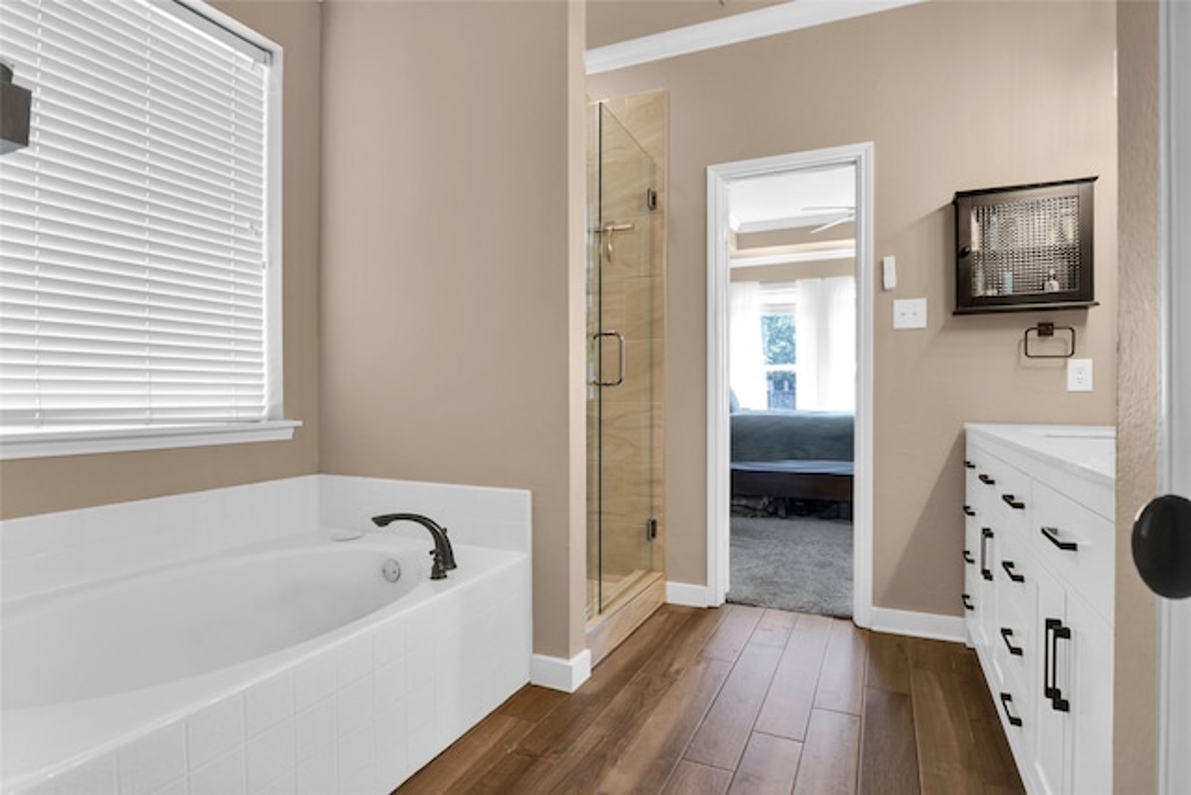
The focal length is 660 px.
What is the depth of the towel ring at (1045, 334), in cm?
256.2
